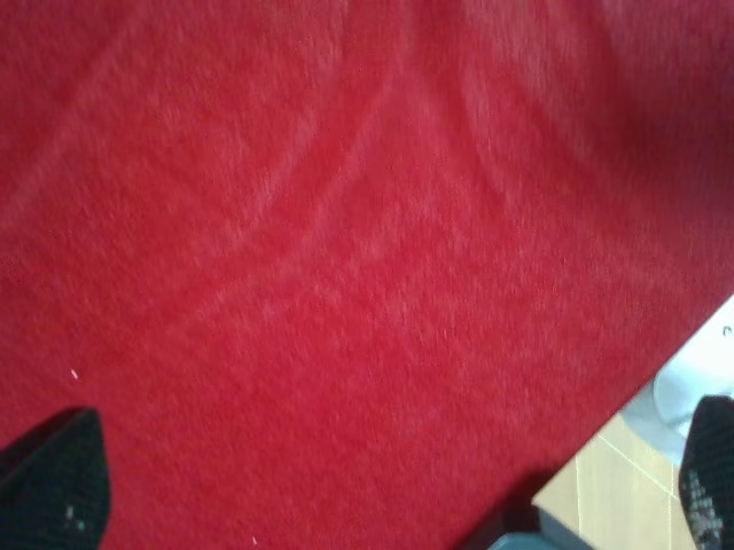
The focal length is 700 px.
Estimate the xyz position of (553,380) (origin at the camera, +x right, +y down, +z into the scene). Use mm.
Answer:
(92, 54, 344)

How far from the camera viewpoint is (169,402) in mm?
377

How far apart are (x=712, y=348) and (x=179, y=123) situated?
0.38 m

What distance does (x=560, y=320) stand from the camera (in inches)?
13.28

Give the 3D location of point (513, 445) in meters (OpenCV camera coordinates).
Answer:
(0.074, 0.088, 0.355)

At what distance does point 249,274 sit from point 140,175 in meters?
0.07

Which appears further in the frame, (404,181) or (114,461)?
(114,461)

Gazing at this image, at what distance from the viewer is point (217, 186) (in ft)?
1.14

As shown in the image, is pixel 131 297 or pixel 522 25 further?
pixel 131 297

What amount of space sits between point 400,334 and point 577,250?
0.309 ft

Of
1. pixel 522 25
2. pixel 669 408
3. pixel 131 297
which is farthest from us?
pixel 669 408

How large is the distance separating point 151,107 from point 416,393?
19.4 cm

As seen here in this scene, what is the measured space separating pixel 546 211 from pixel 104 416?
0.844 ft

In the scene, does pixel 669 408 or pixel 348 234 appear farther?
pixel 669 408

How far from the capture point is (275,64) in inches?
12.97

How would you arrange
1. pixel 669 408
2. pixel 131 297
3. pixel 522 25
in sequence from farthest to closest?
1. pixel 669 408
2. pixel 131 297
3. pixel 522 25

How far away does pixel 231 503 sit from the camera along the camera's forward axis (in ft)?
1.26

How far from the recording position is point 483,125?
1.056 ft

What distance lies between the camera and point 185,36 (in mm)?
333

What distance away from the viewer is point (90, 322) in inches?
14.69

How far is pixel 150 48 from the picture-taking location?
0.34 meters

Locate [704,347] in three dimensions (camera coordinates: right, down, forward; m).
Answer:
(0.235, 0.054, 0.490)

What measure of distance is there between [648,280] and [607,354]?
4.1 cm
